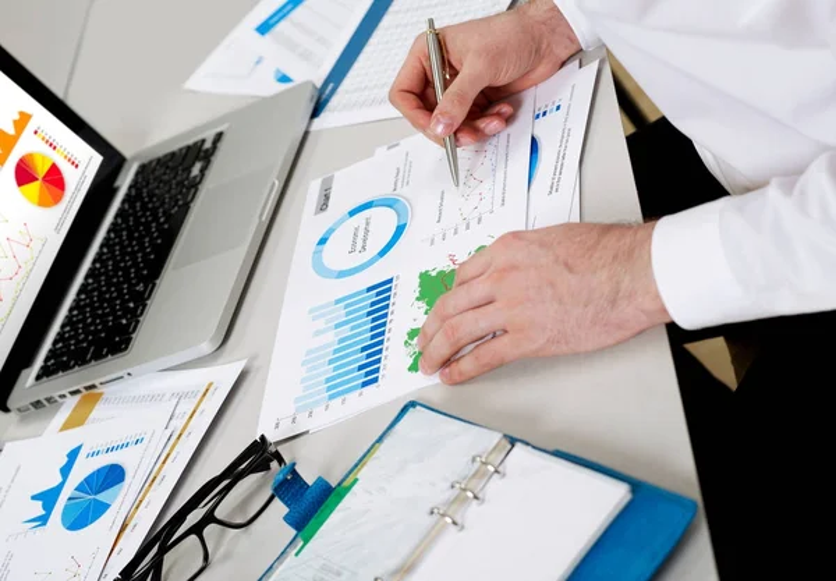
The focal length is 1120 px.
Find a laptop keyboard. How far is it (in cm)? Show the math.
Position in the image: (131, 261)
Edges: (48, 378), (218, 133)
Size in the image = sqrt((218 - 48)**2 + (378 - 133)**2) = 298 px
Physical size ~ 26.9 cm
Distance = focal length * physical size / size in the image = 1120 * 26.9 / 298 = 101.1 cm
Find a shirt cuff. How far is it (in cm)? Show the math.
Position in the image: (697, 270)
Edges: (677, 213), (716, 323)
Size in the image = sqrt((716 - 677)**2 + (323 - 213)**2) = 117 px
Physical size ~ 7.1 cm
Distance = focal length * physical size / size in the image = 1120 * 7.1 / 117 = 68.0 cm
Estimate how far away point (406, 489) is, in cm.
64.8
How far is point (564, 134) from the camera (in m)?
0.80
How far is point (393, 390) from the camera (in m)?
0.74
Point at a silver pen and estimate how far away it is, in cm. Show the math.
Position in the image: (440, 91)
Edges: (429, 18), (457, 186)
Size in the image = sqrt((457 - 429)**2 + (186 - 18)**2) = 170 px
Physical size ~ 13.0 cm
Distance = focal length * physical size / size in the image = 1120 * 13.0 / 170 = 85.6 cm
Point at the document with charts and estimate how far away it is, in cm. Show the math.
Position in the image: (385, 269)
Edges: (265, 434), (530, 91)
Size in the image = sqrt((530 - 265)**2 + (434 - 91)**2) = 433 px
Physical size ~ 31.3 cm
Distance = focal length * physical size / size in the image = 1120 * 31.3 / 433 = 81.0 cm
